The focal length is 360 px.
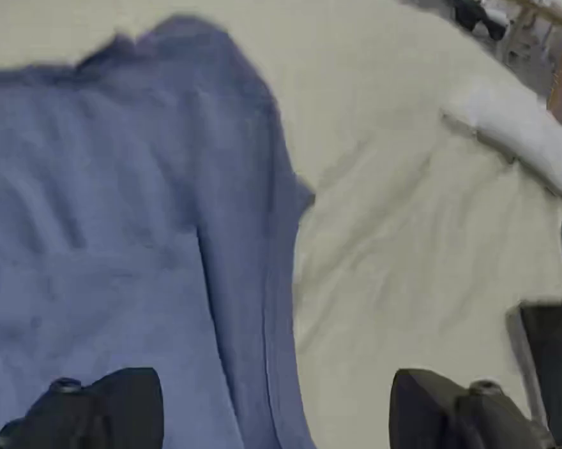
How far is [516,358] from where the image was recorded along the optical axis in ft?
0.76

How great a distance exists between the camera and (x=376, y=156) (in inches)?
13.85

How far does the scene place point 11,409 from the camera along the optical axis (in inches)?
6.16

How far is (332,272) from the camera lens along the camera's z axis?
0.26 m

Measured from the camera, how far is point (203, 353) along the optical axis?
0.20m

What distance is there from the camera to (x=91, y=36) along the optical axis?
0.44 meters

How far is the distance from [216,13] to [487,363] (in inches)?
24.55

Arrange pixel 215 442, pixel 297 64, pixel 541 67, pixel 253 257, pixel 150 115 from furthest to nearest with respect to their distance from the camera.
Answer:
pixel 541 67, pixel 297 64, pixel 150 115, pixel 253 257, pixel 215 442

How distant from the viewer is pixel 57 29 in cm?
45.2

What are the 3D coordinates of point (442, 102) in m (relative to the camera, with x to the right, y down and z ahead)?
(0.232, -0.173, 0.468)

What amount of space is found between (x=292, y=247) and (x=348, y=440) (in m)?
0.13

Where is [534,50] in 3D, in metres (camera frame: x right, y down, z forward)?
(3.256, -2.196, 3.556)

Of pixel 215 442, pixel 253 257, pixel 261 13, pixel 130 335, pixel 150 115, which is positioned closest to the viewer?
pixel 215 442

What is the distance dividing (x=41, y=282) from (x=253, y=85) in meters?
0.29

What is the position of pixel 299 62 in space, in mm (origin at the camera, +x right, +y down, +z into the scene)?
(25, -221, 461)

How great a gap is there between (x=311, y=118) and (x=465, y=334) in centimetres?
26.0

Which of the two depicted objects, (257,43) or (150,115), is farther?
(257,43)

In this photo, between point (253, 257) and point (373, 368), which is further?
point (253, 257)

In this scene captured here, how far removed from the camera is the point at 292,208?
273 millimetres

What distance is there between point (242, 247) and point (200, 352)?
76 mm

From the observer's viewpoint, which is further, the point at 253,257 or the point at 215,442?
the point at 253,257

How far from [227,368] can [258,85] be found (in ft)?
0.96

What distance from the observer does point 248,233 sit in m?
0.25
